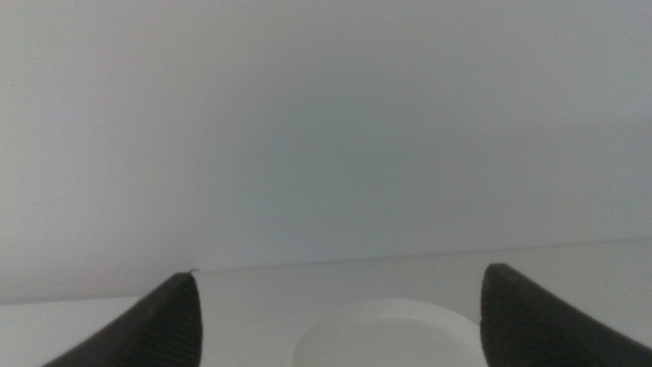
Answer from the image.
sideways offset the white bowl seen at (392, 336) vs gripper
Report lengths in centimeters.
For the white bowl seen at (392, 336): 6.4 centimeters right.

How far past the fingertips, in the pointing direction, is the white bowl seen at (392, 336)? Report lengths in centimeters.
Estimated 28.0 centimeters.

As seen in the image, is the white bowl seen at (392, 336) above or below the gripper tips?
In the image, the white bowl seen at (392, 336) is below the gripper tips.

